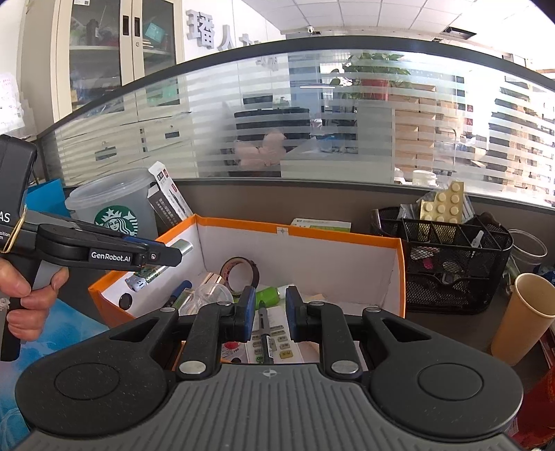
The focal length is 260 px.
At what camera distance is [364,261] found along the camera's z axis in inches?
11.63

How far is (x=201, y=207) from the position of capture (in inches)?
19.25

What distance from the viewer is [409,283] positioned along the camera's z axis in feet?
0.971

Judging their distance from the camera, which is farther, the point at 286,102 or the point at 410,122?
the point at 286,102

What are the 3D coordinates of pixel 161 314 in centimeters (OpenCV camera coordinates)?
(-3.7, 2.9, 8.2)

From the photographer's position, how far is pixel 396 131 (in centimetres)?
31.9

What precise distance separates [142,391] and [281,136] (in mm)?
390

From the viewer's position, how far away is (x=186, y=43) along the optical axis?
1.686 m

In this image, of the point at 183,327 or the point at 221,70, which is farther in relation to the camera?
the point at 221,70

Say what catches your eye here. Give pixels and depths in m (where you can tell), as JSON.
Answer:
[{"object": "black pen", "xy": [264, 330], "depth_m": 0.273}, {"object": "black mesh organizer", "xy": [441, 257]}, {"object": "paper cup", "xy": [524, 317]}, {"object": "green tube", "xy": [267, 297], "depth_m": 0.331}]

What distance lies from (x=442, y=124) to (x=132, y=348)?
1.349 ft

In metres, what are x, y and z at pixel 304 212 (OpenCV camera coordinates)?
(0.060, -0.029, 0.419)

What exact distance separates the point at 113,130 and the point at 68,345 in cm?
47.3

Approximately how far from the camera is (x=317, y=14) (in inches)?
117.34

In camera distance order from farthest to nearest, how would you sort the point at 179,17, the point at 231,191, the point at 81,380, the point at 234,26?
the point at 234,26 > the point at 179,17 > the point at 231,191 > the point at 81,380

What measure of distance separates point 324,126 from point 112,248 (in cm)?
32.2

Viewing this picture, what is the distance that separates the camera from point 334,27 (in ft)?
11.516

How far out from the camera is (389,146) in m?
0.333
